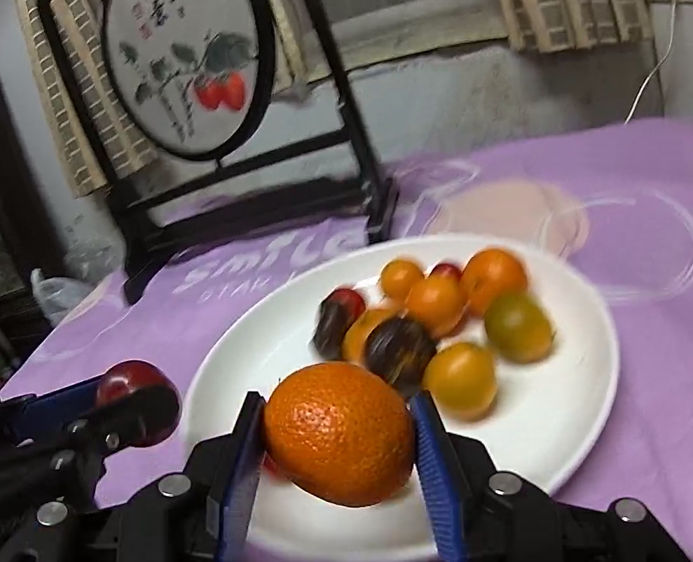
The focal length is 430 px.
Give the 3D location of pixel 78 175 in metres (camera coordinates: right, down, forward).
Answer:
(-0.772, -0.311, 1.045)

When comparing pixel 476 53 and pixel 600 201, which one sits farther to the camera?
pixel 476 53

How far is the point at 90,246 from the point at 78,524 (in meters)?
1.624

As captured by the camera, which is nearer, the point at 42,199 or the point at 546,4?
the point at 546,4

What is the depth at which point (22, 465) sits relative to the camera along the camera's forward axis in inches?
3.29

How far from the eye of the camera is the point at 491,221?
1.205ft

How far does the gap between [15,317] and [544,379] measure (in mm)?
1895

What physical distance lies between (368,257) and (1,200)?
1483 mm

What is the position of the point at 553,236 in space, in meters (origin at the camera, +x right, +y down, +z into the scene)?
(0.167, -0.037, 0.319)

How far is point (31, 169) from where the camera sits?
1.274 m

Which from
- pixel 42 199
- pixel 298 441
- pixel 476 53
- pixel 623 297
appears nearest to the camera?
pixel 298 441

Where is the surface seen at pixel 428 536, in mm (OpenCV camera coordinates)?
(34, 105, 154)

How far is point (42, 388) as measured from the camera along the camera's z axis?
37.9 centimetres

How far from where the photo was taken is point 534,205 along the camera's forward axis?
35.8 cm

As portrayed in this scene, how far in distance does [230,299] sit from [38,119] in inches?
54.84

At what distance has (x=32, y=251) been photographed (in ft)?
4.147

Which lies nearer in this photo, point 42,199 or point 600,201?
point 600,201

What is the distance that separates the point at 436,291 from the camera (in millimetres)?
262

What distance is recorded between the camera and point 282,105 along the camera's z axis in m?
1.040

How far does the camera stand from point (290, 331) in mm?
322

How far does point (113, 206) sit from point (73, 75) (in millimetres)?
194

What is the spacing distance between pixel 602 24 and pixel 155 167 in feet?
4.092

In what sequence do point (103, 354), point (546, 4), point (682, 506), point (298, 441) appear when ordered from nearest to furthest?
1. point (298, 441)
2. point (682, 506)
3. point (103, 354)
4. point (546, 4)
